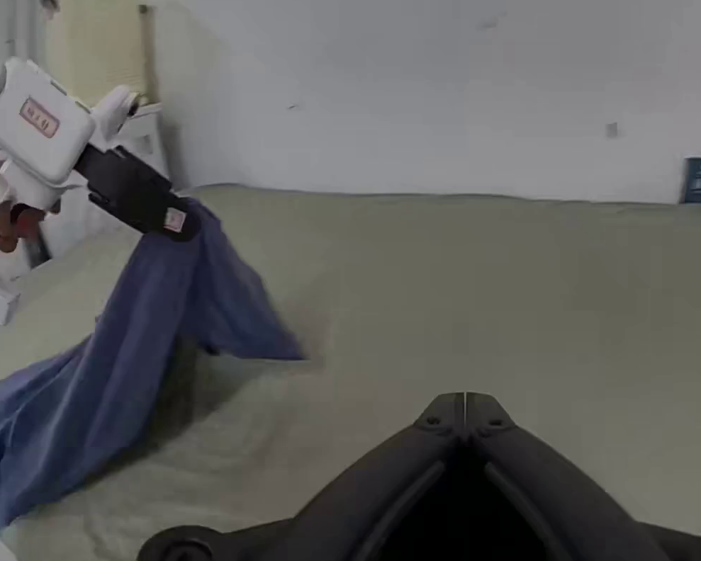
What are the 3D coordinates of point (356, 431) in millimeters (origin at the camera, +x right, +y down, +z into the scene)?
(-1, 157, 411)

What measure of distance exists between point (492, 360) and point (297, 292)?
1.145ft

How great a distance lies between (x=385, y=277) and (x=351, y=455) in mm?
358

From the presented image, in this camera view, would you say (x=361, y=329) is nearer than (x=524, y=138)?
Yes

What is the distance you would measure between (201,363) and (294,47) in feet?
3.390

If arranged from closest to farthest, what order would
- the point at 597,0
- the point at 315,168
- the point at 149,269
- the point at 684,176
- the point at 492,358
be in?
the point at 149,269, the point at 492,358, the point at 597,0, the point at 684,176, the point at 315,168

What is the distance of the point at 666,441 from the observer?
0.944 feet

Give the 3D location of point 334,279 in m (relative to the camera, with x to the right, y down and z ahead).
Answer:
(-0.029, -0.001, 0.708)

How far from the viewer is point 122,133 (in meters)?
1.292

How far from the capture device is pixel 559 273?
0.599 metres

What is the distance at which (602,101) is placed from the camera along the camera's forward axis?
31.63 inches

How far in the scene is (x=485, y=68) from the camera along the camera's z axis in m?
0.913

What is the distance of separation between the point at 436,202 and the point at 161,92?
1.315 meters

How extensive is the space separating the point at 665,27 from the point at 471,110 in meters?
0.575

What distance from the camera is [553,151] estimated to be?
92.7cm

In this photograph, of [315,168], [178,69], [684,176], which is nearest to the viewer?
[684,176]

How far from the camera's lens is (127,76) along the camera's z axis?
4.456 feet

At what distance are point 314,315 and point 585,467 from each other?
42.3cm

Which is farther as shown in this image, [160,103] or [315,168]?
[160,103]

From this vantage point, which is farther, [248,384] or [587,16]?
[587,16]

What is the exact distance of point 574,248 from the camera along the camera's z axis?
0.667 metres

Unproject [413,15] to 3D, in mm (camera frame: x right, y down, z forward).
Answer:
(135, -719, 935)

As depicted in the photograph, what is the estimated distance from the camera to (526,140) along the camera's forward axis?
94.9 cm
